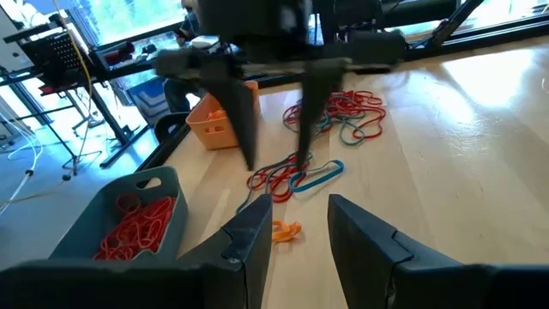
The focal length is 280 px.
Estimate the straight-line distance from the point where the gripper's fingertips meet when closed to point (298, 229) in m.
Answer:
0.182

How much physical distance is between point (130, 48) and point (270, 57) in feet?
8.262

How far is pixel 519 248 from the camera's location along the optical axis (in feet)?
0.704

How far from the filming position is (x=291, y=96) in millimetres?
585

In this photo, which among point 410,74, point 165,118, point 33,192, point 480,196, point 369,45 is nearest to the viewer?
point 369,45

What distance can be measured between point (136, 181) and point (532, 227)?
0.410m

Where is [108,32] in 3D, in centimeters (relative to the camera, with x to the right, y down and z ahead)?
(-191.3, -142.1, 312.4)

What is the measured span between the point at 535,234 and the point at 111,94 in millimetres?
3626

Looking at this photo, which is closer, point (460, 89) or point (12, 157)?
point (460, 89)

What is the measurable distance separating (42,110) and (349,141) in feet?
13.472

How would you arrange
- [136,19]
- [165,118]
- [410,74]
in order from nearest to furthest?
[410,74] → [165,118] → [136,19]

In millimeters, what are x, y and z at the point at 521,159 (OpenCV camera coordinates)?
(257, 2, 288)

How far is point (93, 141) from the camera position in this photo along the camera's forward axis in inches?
118.76

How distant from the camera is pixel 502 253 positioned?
0.705ft

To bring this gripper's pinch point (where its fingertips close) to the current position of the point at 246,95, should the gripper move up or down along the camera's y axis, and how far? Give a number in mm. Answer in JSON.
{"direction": "up", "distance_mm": 67}

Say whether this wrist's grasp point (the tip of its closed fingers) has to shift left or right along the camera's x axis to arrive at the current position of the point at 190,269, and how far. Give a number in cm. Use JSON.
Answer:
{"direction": "left", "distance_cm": 2.1}

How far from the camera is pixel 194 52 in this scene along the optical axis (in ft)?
0.699

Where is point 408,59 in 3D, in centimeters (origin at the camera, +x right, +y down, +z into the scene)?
(28.2, -20.8, 58.9)

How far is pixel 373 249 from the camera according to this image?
66mm

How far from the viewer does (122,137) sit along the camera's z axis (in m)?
2.706

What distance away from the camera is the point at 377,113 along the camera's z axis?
0.437m

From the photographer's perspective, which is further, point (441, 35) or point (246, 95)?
point (441, 35)

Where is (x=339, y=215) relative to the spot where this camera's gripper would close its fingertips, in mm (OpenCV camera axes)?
(10, -1, -20)

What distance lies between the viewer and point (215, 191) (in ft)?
1.240

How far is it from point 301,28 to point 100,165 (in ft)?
9.165

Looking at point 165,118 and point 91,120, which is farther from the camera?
point 91,120

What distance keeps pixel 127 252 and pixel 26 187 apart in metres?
3.113
